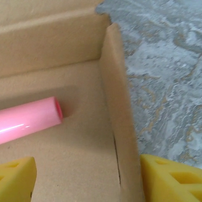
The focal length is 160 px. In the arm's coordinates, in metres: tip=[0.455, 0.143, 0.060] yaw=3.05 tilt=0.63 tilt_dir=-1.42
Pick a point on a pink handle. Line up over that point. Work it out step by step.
Pink handle: pixel (0, 128)
Going straight down, the gripper lands at: (95, 153)
Offset right in the picture ≈ -0.065 m
Offset up in the picture ≈ 0.020 m
Picture right, in the arm's axes = (cos(yaw), sin(yaw)) = (cos(3.05), sin(3.05)) = (-0.996, 0.091)
Picture up, in the arm's axes = (-sin(yaw), cos(yaw)) = (-0.091, -0.996)
Move = offset right · picture right + offset up · picture up = -0.065 · (-0.996, 0.091) + 0.020 · (-0.091, -0.996) = (0.063, -0.026) m
Goal = tip + move = (0.455, 0.143) + (0.063, -0.026) = (0.518, 0.117) m
Distance to move = √(0.063² + (-0.026)²) = 0.068 m
Lined up before the move (within 0.02 m)? 0.068 ≥ 0.02, so no
